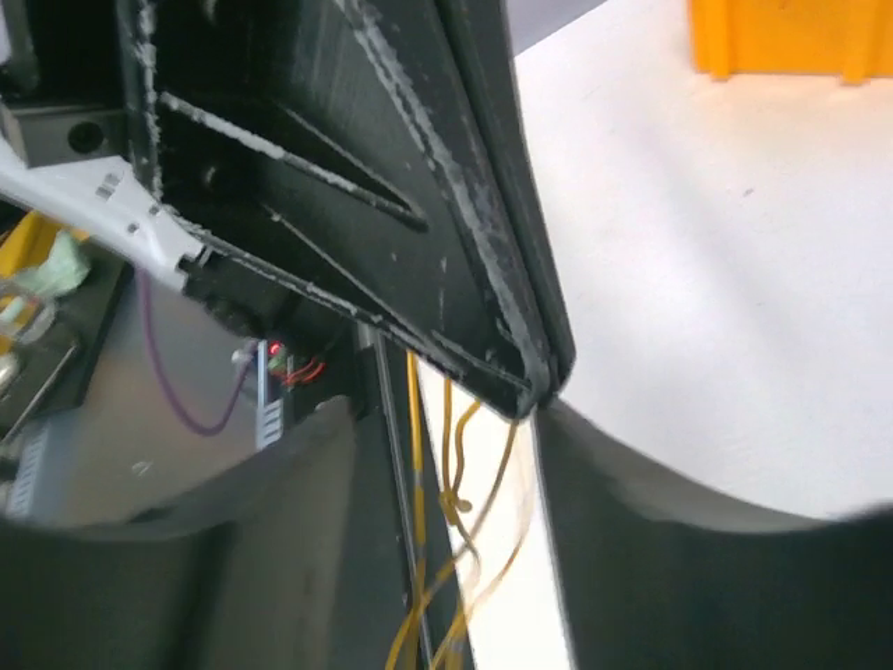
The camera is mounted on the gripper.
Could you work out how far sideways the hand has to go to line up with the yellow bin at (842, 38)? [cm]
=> Around 26.4 cm to the right.
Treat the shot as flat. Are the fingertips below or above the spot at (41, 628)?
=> The fingertips appear above the spot at (41, 628) in the shot.
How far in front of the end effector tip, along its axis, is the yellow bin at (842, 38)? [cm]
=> The yellow bin at (842, 38): 29.7 cm.
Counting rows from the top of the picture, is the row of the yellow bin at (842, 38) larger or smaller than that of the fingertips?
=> The row number is smaller for the yellow bin at (842, 38).
